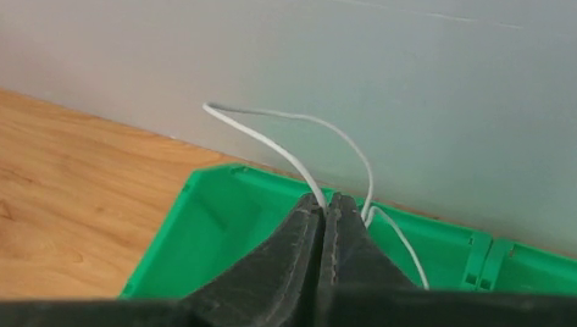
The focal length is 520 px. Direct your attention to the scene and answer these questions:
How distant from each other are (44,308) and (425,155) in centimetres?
36.3

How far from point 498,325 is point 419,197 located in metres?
0.417

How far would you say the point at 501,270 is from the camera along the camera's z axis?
0.348m

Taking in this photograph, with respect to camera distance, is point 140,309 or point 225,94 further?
point 225,94

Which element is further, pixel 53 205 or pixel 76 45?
pixel 53 205

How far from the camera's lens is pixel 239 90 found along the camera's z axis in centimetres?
42.0

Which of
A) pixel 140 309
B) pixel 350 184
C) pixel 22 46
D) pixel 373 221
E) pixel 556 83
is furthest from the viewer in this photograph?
pixel 22 46

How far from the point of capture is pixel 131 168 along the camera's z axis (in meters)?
0.568

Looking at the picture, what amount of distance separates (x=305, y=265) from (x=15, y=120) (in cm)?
65.3

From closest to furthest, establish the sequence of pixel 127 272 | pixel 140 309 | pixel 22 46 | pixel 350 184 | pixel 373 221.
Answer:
pixel 140 309 < pixel 373 221 < pixel 350 184 < pixel 127 272 < pixel 22 46

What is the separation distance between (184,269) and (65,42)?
23.3 centimetres

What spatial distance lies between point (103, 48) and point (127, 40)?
42 millimetres

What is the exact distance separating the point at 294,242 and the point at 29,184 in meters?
0.564

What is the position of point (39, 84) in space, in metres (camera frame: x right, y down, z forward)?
(-0.280, -0.090, 0.620)

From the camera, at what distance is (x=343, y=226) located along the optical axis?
0.369ft

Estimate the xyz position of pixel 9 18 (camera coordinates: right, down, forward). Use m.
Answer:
(-0.256, -0.134, 0.504)

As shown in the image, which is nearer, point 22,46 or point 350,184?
point 350,184

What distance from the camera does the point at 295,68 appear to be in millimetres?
360

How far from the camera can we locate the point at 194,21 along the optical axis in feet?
1.203

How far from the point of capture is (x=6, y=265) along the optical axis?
1.784 feet

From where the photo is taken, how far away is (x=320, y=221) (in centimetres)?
11.7

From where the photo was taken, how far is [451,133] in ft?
1.114

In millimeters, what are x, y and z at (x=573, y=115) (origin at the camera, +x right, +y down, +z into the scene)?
(158, -26, 273)
